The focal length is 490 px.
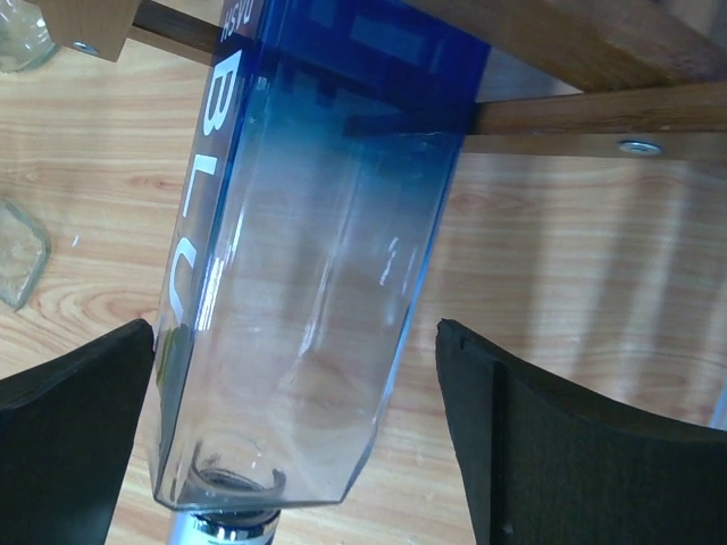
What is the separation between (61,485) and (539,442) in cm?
8.9

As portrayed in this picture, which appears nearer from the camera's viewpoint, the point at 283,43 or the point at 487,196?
the point at 283,43

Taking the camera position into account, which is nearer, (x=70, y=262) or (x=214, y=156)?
(x=214, y=156)

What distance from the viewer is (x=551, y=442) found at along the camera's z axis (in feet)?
0.268

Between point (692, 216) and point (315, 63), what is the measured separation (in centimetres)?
14.6

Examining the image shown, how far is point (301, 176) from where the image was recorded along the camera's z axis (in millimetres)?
113

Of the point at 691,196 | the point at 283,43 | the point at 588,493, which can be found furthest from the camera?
the point at 691,196

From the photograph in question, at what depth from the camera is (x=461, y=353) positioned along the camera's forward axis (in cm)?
12.8

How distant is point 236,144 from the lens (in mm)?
106

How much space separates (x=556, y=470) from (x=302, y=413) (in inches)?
2.53

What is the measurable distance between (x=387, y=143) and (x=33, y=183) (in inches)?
9.20

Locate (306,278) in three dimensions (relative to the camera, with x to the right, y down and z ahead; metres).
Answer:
(-0.014, 0.001, 0.117)

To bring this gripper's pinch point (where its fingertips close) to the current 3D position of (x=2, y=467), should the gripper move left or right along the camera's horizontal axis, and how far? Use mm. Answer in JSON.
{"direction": "left", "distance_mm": 36}

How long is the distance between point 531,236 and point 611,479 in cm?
13.7

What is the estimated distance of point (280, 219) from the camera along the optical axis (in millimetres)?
113

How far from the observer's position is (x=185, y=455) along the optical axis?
11.6 cm

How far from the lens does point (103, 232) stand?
243 millimetres

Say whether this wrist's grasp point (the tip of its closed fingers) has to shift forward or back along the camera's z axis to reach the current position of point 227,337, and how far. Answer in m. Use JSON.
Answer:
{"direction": "back", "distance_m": 0.035}

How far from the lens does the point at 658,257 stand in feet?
0.600

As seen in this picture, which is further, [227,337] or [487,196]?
[487,196]

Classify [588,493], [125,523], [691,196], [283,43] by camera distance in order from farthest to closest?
[125,523]
[691,196]
[283,43]
[588,493]

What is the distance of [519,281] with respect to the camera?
7.66 inches

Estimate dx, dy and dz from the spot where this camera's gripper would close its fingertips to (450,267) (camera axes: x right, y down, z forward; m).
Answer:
(0.056, -0.021, 0.053)

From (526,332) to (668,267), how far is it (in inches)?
2.07

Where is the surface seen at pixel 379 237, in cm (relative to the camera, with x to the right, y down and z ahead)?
(0.4, -0.9, 12.3)

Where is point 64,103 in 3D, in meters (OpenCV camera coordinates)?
(-0.161, -0.091, 0.246)

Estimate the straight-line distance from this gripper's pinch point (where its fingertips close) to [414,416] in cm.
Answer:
8.3
